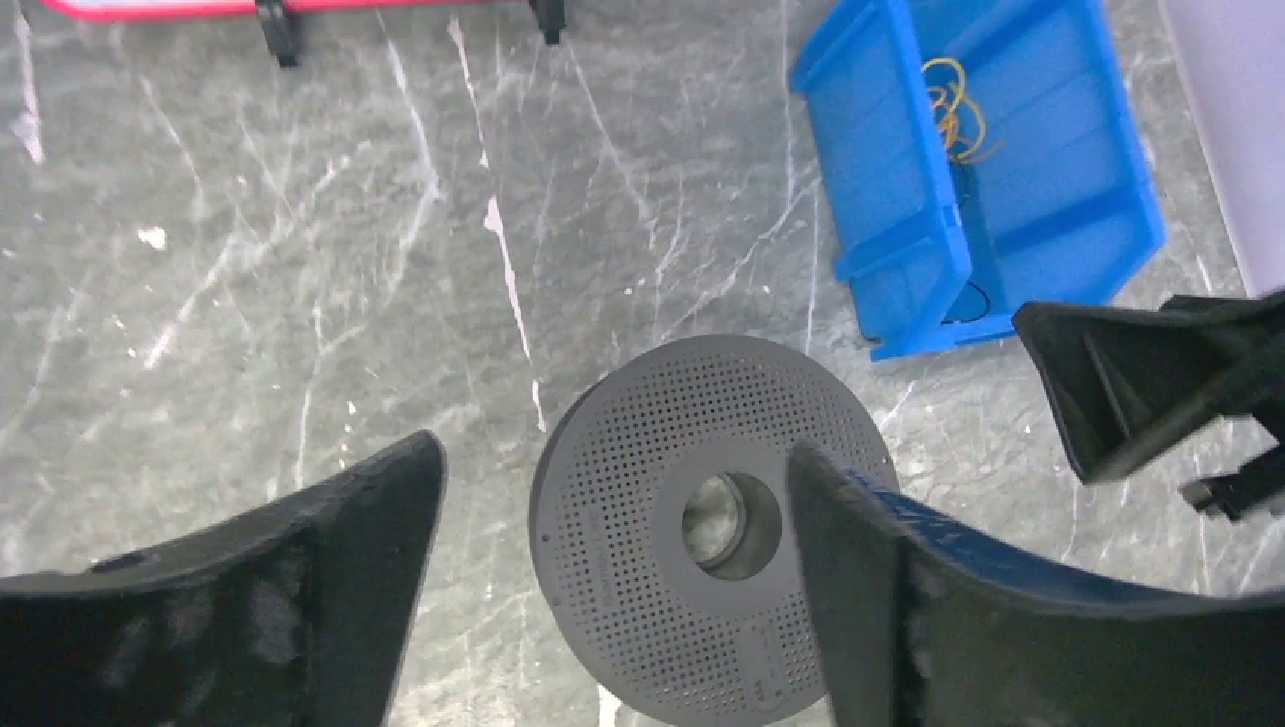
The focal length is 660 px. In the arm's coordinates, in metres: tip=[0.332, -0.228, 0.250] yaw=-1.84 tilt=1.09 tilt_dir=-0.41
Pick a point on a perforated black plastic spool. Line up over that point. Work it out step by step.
Perforated black plastic spool: pixel (688, 639)
Where the gripper would land: (519, 468)
Offset right in the picture ≈ 0.080 m
Offset up in the picture ≈ -0.084 m
Picture right, in the arm's axes = (cos(yaw), sin(yaw)) = (cos(-1.84), sin(-1.84)) = (-0.266, -0.964)
Picture up, in the arm's axes = (-sin(yaw), cos(yaw)) = (0.964, -0.266)
Move = offset right * picture right + offset up * picture up = 0.080 * (-0.266, -0.964) + (-0.084) * (0.964, -0.266) = (-0.102, -0.055) m
Target = tip + move = (0.332, -0.228) + (-0.102, -0.055) = (0.230, -0.283) m
Length of the move = sqrt((-0.102)^2 + (-0.055)^2) = 0.116 m
Already lined up (within 0.02 m)? 0.116 >= 0.02, so no
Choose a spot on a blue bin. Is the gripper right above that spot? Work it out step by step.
Blue bin: pixel (1005, 230)
Where the gripper would land: (519, 468)
Offset right in the picture ≈ 0.335 m
Offset up in the picture ≈ 0.176 m
Picture right, in the arm's axes = (cos(yaw), sin(yaw)) = (cos(-1.84), sin(-1.84)) = (-0.266, -0.964)
Picture up, in the arm's axes = (-sin(yaw), cos(yaw)) = (0.964, -0.266)
Move = offset right * picture right + offset up * picture up = 0.335 * (-0.266, -0.964) + 0.176 * (0.964, -0.266) = (0.081, -0.370) m
Target = tip + move = (0.332, -0.228) + (0.081, -0.370) = (0.413, -0.598) m
Length of the move = sqrt(0.081^2 + (-0.370)^2) = 0.379 m
Lined up (within 0.02 m)? 0.379 >= 0.02, so no
